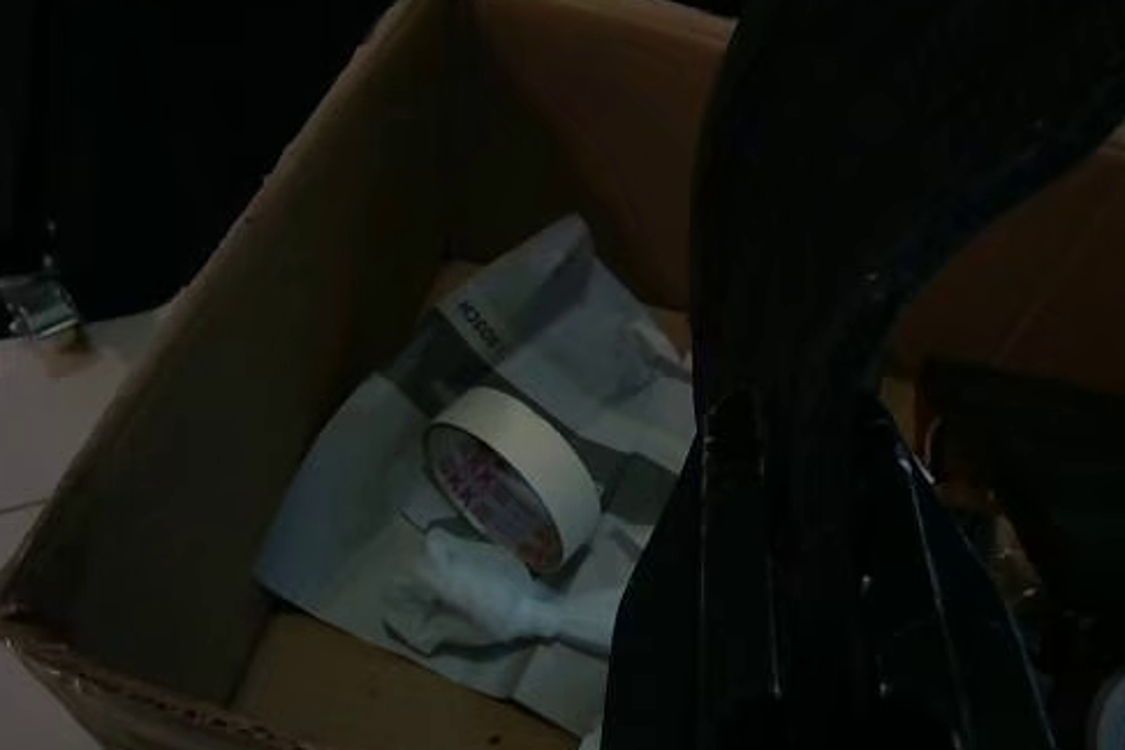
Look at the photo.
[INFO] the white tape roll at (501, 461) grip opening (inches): 2.9
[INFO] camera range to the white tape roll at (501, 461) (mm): 368
